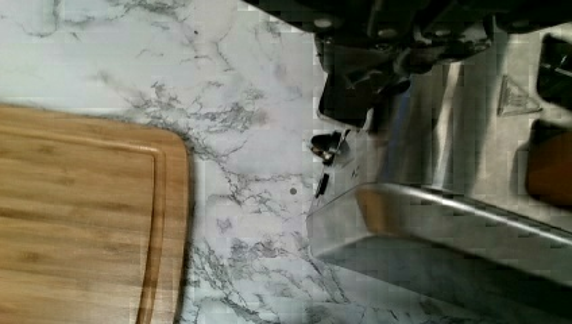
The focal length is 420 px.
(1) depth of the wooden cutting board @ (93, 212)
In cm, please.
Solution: 31.3 cm
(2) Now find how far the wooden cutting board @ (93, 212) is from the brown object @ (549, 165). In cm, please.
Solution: 29.3 cm
